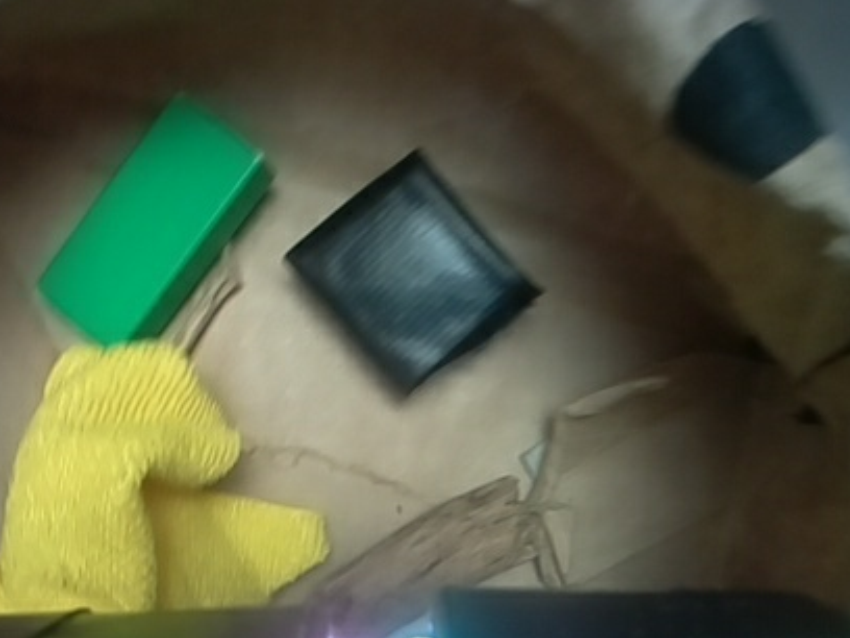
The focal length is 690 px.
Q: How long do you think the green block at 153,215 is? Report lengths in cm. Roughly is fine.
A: 6 centimetres
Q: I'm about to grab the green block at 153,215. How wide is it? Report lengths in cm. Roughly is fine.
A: 3 centimetres
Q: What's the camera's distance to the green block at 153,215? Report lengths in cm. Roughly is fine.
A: 17 centimetres
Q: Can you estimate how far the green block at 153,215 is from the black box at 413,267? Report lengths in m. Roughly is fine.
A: 0.07 metres
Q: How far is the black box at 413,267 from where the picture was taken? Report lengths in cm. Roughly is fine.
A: 16 centimetres
